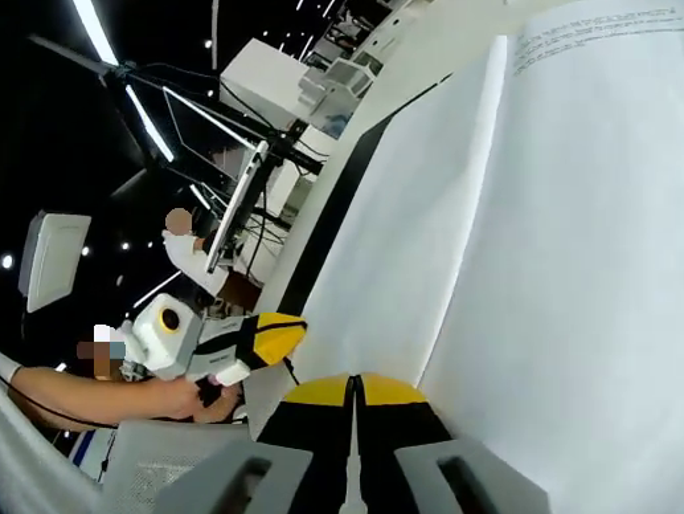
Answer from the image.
1. What is the distance between the camera and the point at x=574, y=186 (metres)? No need to be exact.
I'd say 0.07 m.
2. What's the range from the camera to the point at x=220, y=290 (metres)? No need to be exact.
Somewhere near 2.14 m.
3. The point at x=140, y=335 is how far from the camera (metres)? No need to be exact.
The point at x=140, y=335 sits about 0.21 m away.
4. Need depth of the point at x=237, y=363 from the camera. I need it in metres. No need to be exact.
0.22 m from the camera.
5. Of the two, the point at x=457, y=272 and the point at x=253, y=89, which is closest to the camera?
That's the point at x=457, y=272.
6. Estimate the camera's range to the point at x=507, y=139. I need it in metres. No need to be exact.
It's about 0.11 m away.
